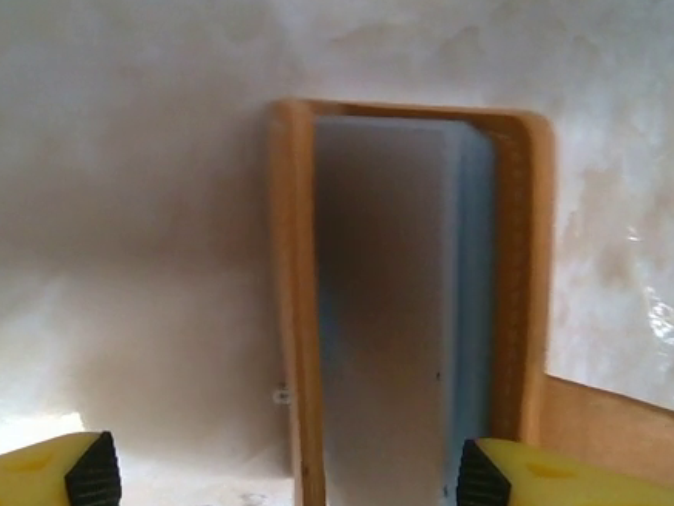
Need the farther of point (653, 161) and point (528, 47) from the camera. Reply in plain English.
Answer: Probably point (653, 161).
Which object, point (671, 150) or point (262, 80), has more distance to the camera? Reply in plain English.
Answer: Point (671, 150) is farther.
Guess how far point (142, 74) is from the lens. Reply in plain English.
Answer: 123 millimetres from the camera.
